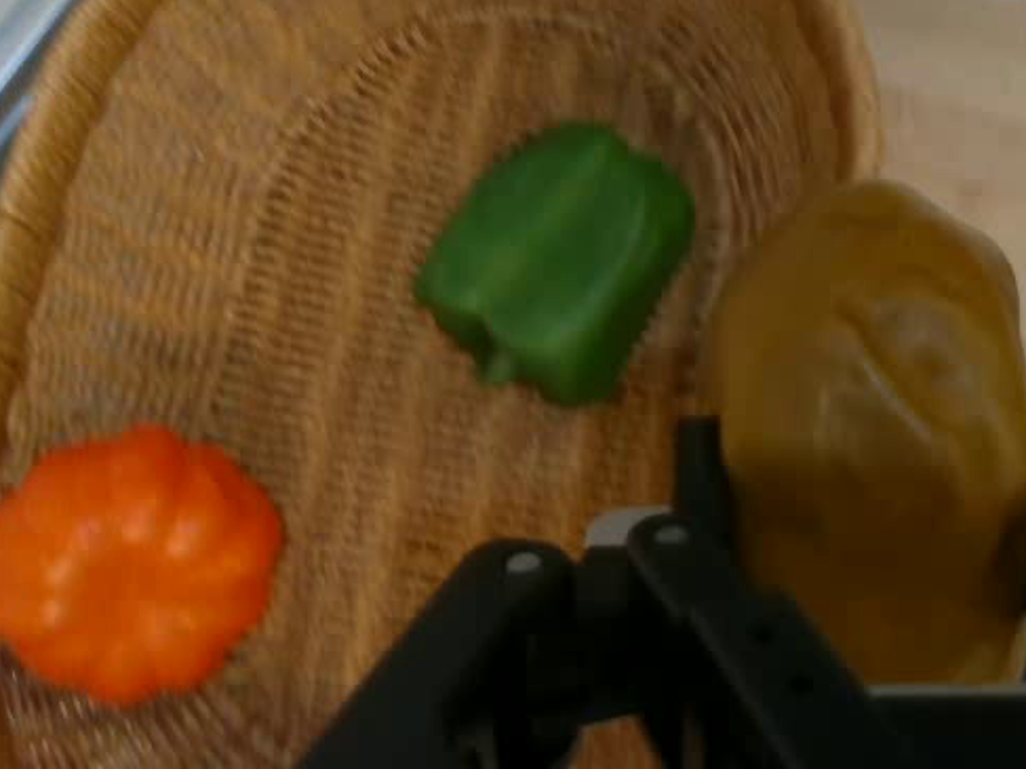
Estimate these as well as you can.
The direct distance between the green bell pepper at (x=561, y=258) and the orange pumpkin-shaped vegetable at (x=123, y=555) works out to 6 inches.
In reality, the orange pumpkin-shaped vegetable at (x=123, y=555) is 3 inches wide.
